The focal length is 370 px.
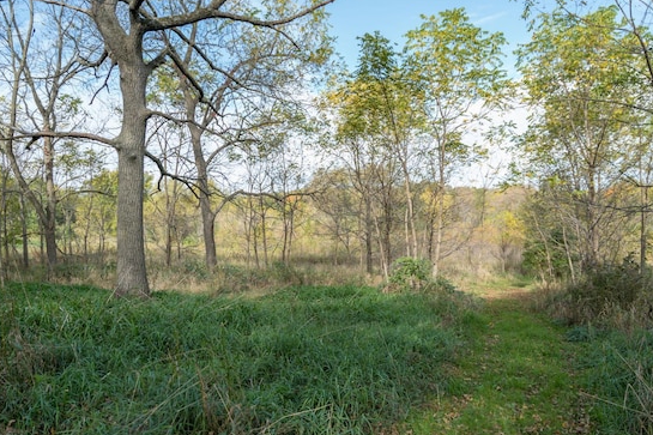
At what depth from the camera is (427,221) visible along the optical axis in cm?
1402

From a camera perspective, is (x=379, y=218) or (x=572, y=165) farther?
(x=379, y=218)

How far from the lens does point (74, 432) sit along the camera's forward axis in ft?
8.26

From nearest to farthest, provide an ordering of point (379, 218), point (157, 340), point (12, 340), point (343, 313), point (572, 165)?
point (12, 340)
point (157, 340)
point (343, 313)
point (572, 165)
point (379, 218)

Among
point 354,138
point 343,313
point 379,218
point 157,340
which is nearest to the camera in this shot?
point 157,340

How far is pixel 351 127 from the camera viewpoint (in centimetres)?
1146

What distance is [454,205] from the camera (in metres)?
13.2

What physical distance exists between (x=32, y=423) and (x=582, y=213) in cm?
1130

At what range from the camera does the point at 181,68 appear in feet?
21.9

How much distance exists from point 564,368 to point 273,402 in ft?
13.1

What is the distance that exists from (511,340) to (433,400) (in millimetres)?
2882

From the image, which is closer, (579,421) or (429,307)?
(579,421)

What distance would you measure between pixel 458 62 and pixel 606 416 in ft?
28.4

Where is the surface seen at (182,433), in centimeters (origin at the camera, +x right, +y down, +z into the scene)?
(-101, 151, 262)

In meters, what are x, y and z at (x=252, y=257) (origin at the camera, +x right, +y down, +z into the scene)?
(-4.21, 2.25, 21.26)

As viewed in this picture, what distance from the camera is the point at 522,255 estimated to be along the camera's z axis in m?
16.7

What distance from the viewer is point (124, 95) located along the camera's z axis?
6.47 meters

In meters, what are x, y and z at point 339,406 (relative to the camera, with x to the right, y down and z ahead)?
(0.12, 1.68, 3.31)

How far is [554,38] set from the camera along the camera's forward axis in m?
8.31

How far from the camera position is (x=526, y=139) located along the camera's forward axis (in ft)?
32.0

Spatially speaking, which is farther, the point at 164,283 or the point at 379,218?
the point at 379,218

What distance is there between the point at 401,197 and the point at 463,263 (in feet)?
20.5

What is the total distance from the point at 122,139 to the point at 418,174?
9858 mm
